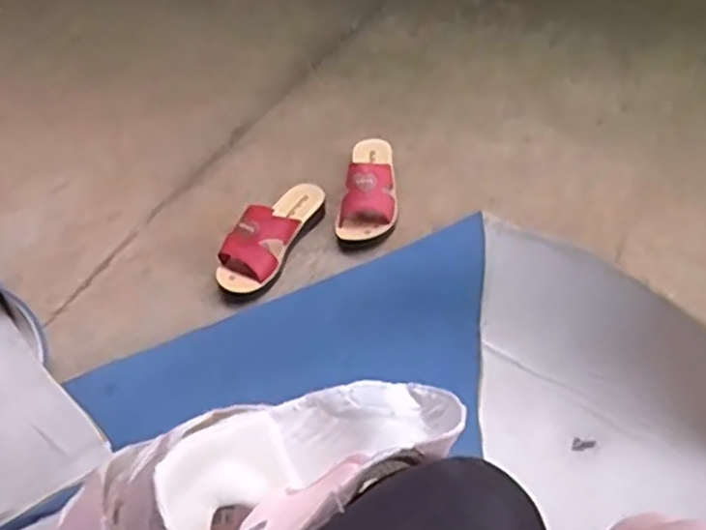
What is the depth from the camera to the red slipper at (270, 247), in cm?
108.0
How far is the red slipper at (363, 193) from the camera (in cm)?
114.5
